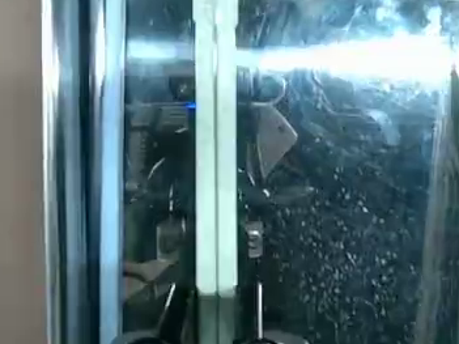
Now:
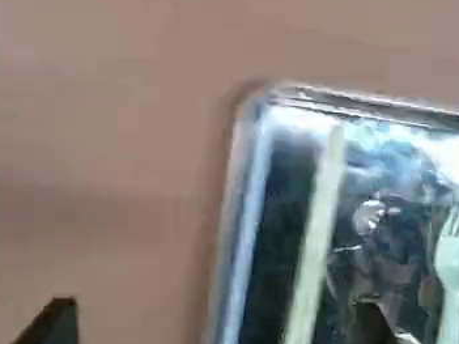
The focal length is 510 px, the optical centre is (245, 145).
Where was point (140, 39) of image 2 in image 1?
out of view
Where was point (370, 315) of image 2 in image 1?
on the gripper
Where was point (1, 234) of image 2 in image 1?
out of view
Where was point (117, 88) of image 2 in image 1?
out of view
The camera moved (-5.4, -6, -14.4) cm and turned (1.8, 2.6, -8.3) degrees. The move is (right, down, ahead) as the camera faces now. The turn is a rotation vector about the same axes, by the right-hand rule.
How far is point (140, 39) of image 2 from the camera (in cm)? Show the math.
Match in image 1: out of view, so can't triangulate
Depth by eye ≈ 30.7 cm
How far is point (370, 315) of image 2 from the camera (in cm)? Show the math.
Match in image 1: it moves with the camera, so can't triangulate
Depth by eye ≈ 12.9 cm
